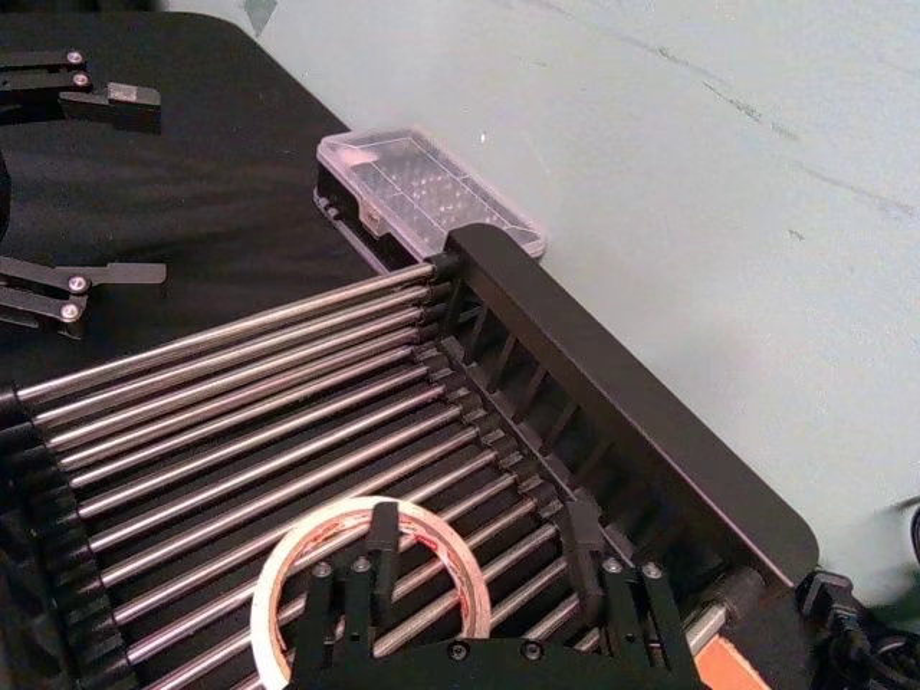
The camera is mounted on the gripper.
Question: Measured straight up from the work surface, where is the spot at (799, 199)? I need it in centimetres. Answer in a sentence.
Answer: It's 15.6 cm up.

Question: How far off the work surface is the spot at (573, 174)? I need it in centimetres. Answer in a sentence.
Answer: Its height is 9.8 cm.

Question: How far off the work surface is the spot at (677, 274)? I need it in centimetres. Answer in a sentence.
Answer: It's 8.7 cm up.

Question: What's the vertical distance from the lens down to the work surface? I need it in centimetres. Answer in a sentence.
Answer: It's 25.8 cm up.

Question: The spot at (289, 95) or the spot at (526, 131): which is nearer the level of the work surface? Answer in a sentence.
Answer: The spot at (289, 95) is lower.

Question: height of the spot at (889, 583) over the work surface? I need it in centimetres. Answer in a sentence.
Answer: It's 2.4 cm up.

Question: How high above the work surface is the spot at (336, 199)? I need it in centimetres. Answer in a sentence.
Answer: Its height is 2.5 cm.

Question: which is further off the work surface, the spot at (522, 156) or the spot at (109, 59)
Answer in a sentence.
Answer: The spot at (522, 156) is higher.

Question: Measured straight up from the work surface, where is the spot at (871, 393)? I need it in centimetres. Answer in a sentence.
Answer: Its height is 10.2 cm.

